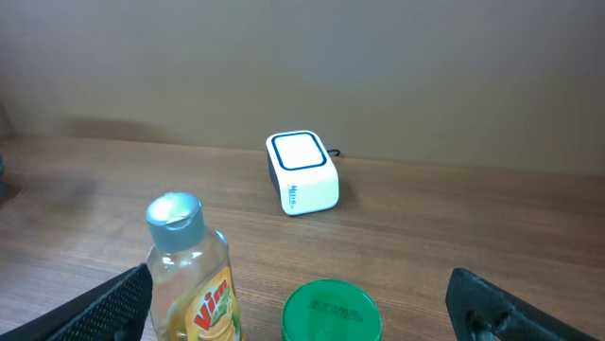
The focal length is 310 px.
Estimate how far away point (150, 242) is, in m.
0.407
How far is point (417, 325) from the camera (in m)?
0.286
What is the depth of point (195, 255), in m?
0.186
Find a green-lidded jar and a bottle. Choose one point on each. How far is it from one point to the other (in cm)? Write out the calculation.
Green-lidded jar: pixel (331, 313), depth ≈ 20.4 cm
Bottle: pixel (194, 312), depth ≈ 19.2 cm
Gap in the image plane ≈ 8.8 cm
Depth gap = 20.4 - 19.2 = 1.2 cm
Straight-line distance = sqrt(gap in the image plane^2 + depth gap^2) = sqrt(8.8^2 + 1.2^2) = 8.9 cm
